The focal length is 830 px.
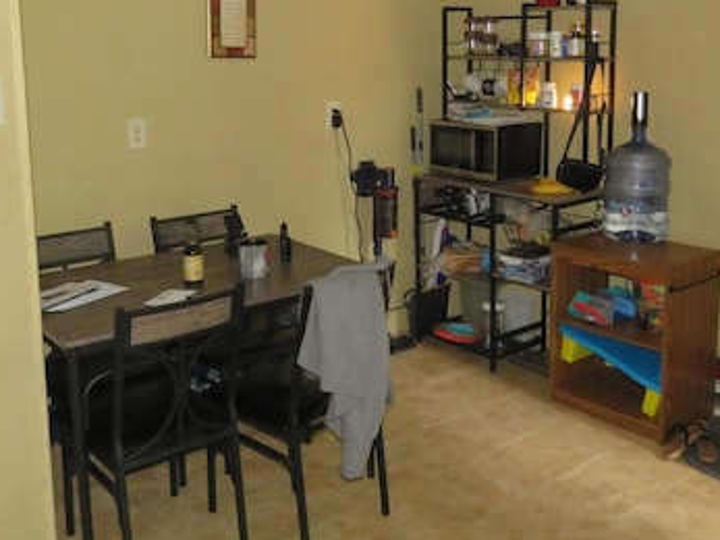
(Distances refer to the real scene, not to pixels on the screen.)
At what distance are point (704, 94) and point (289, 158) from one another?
1.90 meters

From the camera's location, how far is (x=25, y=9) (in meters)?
3.15

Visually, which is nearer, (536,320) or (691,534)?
(691,534)

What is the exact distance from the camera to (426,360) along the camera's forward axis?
167 inches

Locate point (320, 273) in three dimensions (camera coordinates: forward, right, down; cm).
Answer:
(295, -14, 1)

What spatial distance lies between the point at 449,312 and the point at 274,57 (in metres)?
1.73

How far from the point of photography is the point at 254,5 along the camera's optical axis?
3.73 m

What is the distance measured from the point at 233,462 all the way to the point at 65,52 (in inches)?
68.8

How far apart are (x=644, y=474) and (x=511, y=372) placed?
40.6 inches

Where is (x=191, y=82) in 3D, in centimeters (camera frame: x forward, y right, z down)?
(362, -73, -82)

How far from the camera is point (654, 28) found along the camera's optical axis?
3552 mm

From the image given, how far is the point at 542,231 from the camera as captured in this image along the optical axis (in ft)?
13.1

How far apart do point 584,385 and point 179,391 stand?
1.94 m

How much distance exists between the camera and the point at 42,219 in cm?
336

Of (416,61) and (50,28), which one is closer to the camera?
(50,28)

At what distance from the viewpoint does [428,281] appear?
4.52m

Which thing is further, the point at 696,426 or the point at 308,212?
the point at 308,212

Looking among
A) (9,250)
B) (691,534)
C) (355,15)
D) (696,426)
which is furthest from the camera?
(355,15)

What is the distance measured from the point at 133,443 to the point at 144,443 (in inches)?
1.1

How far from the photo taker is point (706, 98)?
342 centimetres

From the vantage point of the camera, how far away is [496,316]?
4149mm

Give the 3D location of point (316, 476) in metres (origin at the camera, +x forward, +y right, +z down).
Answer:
(3.19, -0.16, 0.76)

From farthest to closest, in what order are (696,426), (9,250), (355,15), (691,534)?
(355,15)
(696,426)
(691,534)
(9,250)
